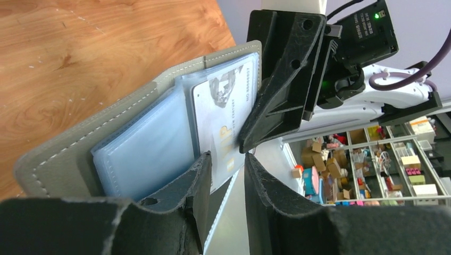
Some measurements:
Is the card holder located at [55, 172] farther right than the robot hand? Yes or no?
No.

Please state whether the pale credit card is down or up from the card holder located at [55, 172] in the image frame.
up

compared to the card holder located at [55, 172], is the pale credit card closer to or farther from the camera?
farther

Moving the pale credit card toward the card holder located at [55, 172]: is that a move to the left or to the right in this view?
left

